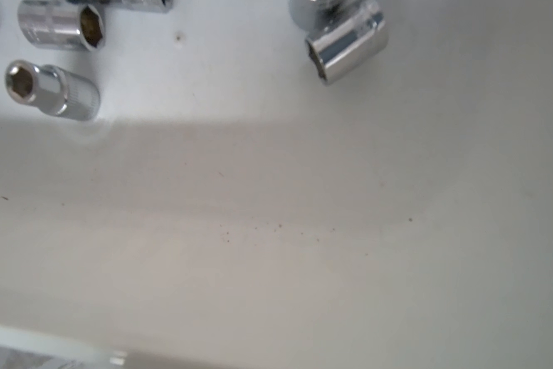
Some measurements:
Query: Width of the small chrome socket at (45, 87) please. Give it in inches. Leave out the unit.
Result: 0.6
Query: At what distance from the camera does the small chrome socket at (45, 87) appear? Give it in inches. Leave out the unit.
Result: 3.7
